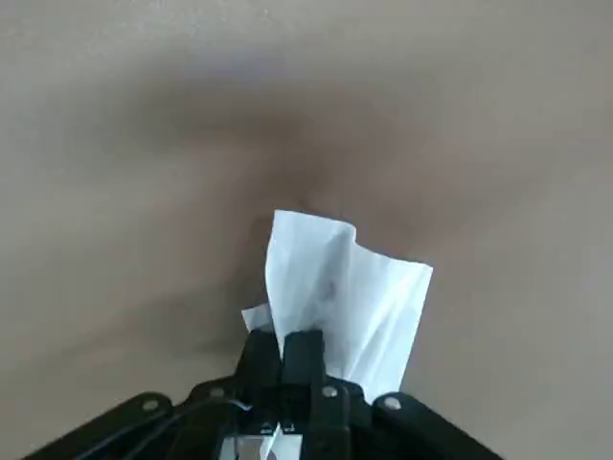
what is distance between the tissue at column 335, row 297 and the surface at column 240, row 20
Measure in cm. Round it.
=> 11 cm
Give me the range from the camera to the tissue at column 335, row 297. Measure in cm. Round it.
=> 15 cm
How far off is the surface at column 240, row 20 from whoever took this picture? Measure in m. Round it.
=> 0.12 m
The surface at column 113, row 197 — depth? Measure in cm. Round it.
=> 14 cm
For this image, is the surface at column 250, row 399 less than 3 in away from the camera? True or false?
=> false
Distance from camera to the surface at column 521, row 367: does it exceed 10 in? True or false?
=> false
